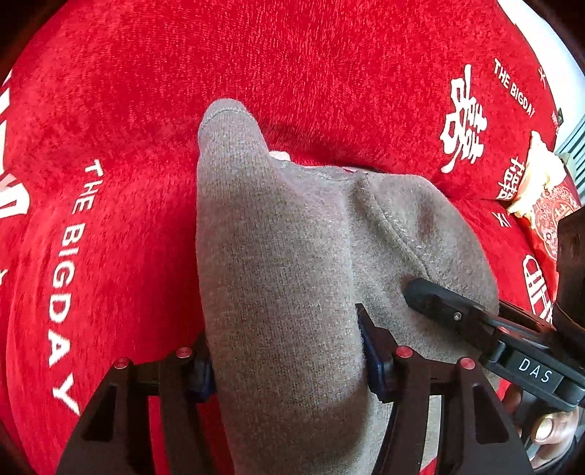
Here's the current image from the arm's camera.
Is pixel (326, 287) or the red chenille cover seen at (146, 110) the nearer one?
pixel (326, 287)
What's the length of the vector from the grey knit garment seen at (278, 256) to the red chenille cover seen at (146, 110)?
20.5 centimetres
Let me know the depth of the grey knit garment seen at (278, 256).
8.7 centimetres
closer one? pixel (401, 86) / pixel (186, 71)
pixel (186, 71)
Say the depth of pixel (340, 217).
14.5 centimetres
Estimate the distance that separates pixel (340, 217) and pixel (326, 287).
6.8 centimetres
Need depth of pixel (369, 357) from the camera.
7.8 centimetres
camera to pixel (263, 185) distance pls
9.9 centimetres
